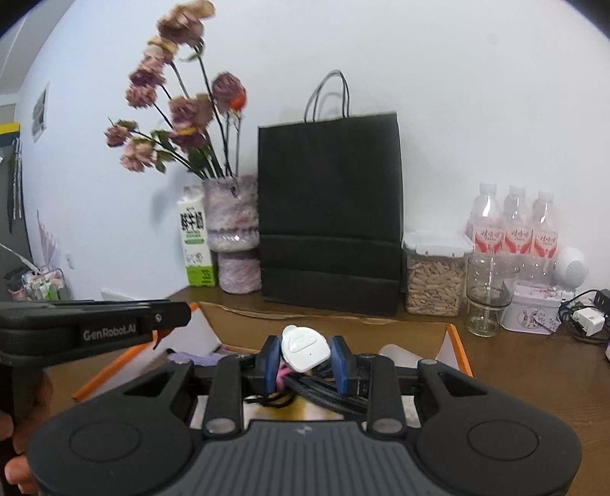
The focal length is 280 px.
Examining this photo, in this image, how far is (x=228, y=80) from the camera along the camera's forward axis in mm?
369

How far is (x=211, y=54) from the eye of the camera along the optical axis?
1.726 feet

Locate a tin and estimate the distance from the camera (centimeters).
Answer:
(532, 311), 34.0 centimeters

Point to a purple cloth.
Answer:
(198, 359)

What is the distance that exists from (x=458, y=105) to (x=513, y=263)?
11.81 inches

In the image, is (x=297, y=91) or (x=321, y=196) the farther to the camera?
(x=297, y=91)

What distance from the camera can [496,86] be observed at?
0.346m

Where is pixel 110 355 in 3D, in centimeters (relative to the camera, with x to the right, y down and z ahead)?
(-31.5, 12.8, 36.5)

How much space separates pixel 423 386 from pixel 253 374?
57 millimetres

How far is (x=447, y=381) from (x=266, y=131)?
0.485m

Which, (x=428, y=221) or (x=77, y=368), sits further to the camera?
(x=428, y=221)

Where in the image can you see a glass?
(488, 294)

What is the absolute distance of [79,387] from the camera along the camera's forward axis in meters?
0.282

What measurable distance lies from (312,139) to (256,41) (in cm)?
34.6

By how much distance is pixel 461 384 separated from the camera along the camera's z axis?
0.242ft

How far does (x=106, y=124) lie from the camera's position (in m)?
0.749

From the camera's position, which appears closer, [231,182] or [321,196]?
[321,196]

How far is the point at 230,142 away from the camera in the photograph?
51.4 cm

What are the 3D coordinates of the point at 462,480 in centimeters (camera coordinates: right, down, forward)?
(2.8, 3.7, 3.5)

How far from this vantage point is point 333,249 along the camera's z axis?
0.467 meters
